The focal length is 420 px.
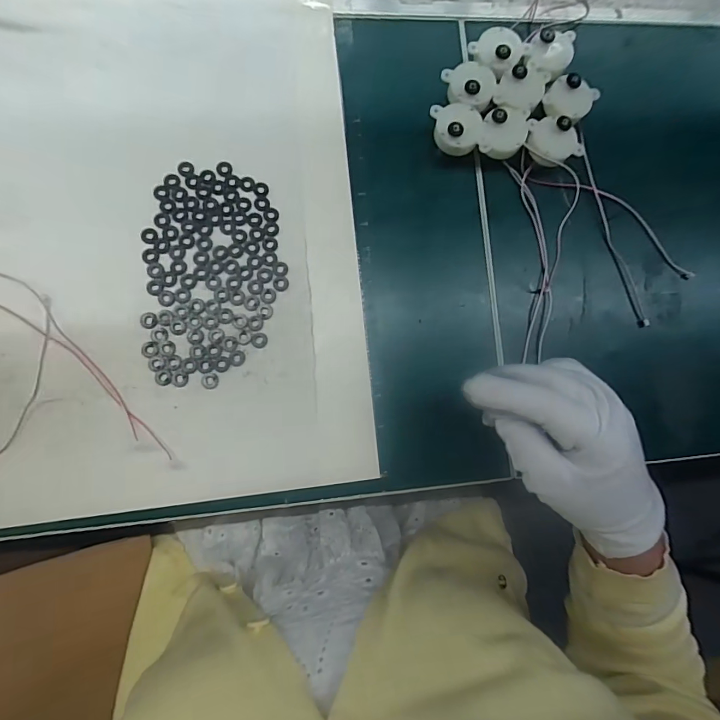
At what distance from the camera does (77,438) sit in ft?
0.88

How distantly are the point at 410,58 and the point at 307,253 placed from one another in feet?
0.57

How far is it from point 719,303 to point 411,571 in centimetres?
29.8

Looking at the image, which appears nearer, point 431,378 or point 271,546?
point 431,378

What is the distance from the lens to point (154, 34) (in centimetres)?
30.0

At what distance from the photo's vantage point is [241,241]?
29.2 centimetres

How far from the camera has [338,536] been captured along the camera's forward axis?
32.6 cm

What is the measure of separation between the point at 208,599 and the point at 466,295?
0.28 metres

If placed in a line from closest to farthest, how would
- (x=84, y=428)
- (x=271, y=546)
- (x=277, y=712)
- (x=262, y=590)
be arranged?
1. (x=277, y=712)
2. (x=84, y=428)
3. (x=262, y=590)
4. (x=271, y=546)

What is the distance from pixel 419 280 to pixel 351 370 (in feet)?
0.27

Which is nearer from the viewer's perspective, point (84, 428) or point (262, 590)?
point (84, 428)

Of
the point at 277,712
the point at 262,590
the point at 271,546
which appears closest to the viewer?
the point at 277,712

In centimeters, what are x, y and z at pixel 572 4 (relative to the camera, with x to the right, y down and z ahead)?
(17.1, -28.4, 32.8)

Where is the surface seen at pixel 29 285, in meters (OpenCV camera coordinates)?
(-0.208, -0.048, 0.275)

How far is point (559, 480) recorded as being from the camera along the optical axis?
236 millimetres

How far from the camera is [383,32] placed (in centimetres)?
31.6

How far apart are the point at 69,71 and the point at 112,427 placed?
242 mm

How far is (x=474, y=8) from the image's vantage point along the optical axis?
0.32 meters

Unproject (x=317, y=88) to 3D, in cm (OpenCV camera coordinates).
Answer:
(-3.0, -19.7, 30.5)

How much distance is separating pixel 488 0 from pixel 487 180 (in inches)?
5.79

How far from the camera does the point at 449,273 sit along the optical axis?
305 millimetres

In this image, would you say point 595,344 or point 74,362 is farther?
point 595,344

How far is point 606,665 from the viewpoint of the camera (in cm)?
31.8
